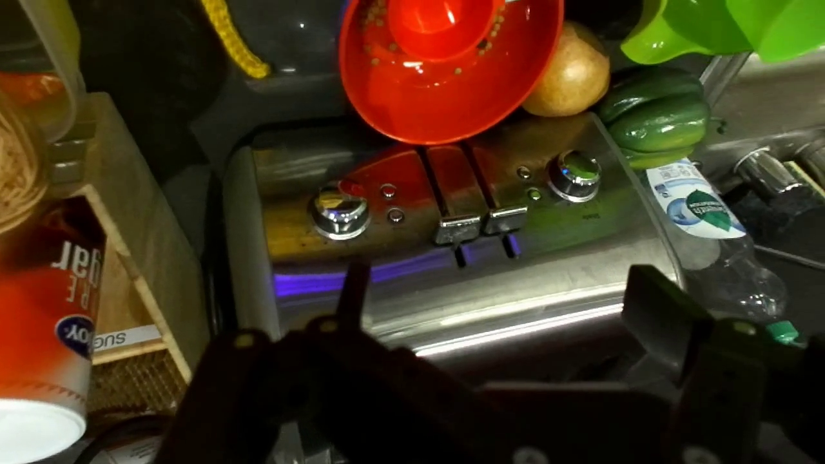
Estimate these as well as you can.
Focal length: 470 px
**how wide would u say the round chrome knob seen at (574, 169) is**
0.034 meters

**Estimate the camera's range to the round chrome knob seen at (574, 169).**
0.318 meters

